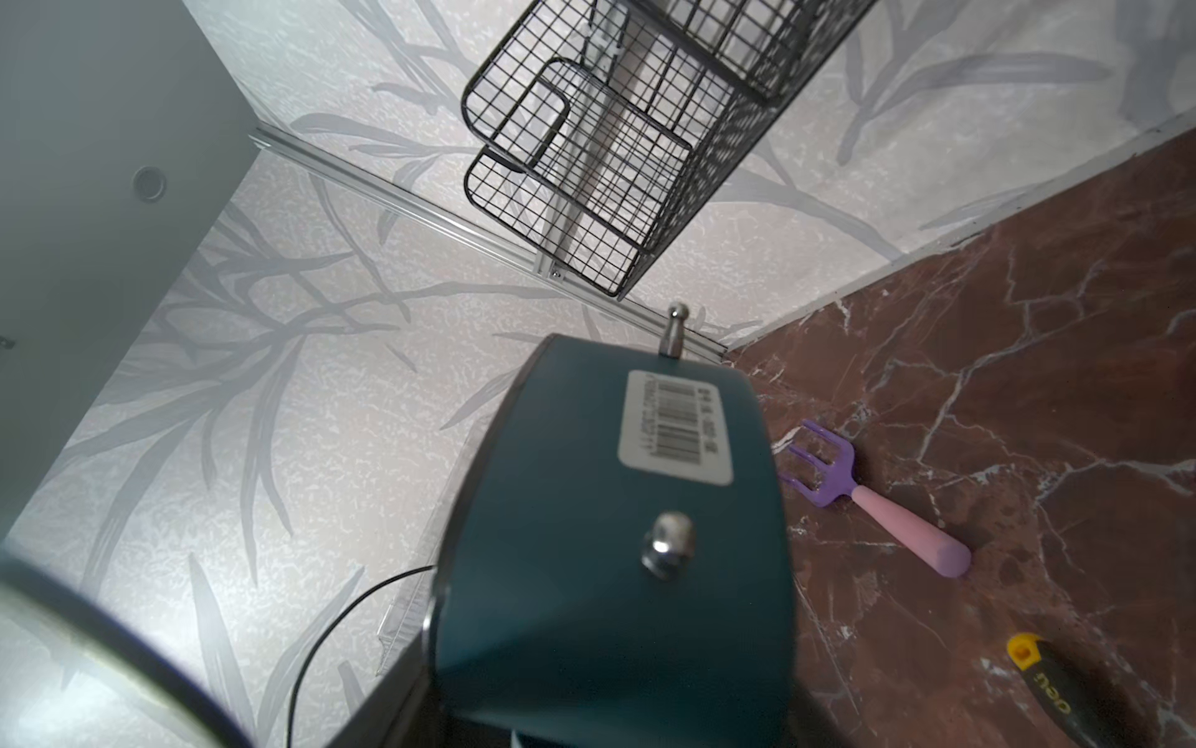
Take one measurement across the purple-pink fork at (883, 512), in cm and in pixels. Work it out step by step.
True size ≈ 21.3 cm
Endpoints: (795, 446), (963, 573)
Size in pixels = √((963 - 795)² + (573 - 446)²) = 211 px
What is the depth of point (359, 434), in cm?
71.7
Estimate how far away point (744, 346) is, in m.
0.748
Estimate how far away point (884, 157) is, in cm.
40.9
